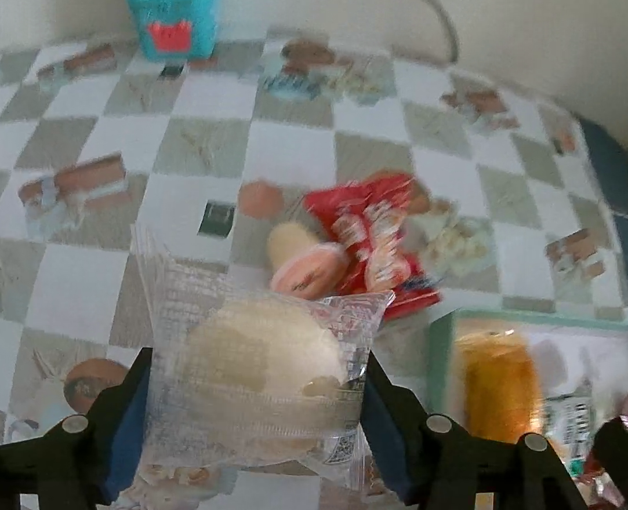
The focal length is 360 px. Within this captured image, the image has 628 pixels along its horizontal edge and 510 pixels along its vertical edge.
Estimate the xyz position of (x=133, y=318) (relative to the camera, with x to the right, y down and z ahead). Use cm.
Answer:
(-10.7, 3.8, 19.0)

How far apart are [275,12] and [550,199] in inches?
13.31

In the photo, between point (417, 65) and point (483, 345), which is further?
point (417, 65)

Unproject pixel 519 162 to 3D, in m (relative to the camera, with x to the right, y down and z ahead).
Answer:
(0.213, -0.092, 0.311)

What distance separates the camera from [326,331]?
109 millimetres

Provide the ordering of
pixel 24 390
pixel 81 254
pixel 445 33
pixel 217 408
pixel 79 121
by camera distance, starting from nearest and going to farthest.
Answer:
pixel 217 408 < pixel 24 390 < pixel 81 254 < pixel 79 121 < pixel 445 33

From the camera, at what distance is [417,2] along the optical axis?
29.9 centimetres

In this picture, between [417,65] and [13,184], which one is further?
[417,65]

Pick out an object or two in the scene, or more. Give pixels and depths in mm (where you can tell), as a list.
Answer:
- checkered tablecloth [69, 271]: 192 mm
- clear-wrapped bun [264, 367]

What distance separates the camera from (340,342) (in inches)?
4.30

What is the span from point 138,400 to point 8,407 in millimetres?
167

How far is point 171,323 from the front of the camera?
103mm

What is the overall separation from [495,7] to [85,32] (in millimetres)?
471

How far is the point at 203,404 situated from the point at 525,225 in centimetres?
29.5

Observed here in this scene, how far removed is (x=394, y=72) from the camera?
327 millimetres

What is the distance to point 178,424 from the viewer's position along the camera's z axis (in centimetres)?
9.3

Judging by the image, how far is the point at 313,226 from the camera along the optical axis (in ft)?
0.78

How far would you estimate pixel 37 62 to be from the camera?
26.7 centimetres
